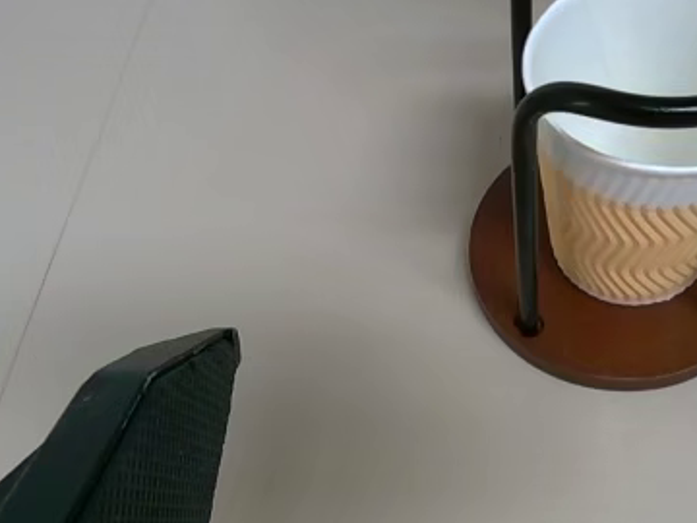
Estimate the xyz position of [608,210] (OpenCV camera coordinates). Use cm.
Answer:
(7.0, -1.4, 20.2)

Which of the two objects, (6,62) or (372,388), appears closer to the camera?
(372,388)

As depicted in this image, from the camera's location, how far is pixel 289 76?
1.142ft

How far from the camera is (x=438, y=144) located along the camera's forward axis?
0.31 m

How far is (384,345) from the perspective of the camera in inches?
10.65

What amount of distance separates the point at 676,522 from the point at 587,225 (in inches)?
3.76

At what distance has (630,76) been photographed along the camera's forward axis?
9.23 inches

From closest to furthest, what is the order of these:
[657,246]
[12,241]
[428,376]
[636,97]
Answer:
[636,97] < [657,246] < [428,376] < [12,241]

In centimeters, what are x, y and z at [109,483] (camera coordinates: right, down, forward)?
(-2.1, 1.9, 6.7)

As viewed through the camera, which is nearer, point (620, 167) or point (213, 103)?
point (620, 167)

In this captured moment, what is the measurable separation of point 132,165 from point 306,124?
7.8cm

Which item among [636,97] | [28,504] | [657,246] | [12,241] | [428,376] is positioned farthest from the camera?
[12,241]

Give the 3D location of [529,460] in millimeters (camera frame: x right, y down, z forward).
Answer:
(59, 64, 241)

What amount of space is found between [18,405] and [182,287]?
7.4 cm

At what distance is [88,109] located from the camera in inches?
14.36

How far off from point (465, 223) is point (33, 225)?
0.18m

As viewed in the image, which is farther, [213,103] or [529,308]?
[213,103]

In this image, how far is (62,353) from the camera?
299 millimetres

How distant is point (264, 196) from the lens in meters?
0.32

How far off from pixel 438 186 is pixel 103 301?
0.14m

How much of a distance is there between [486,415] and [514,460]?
0.057 ft

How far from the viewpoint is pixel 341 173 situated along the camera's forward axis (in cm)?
31.3

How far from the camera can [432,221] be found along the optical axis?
0.29m
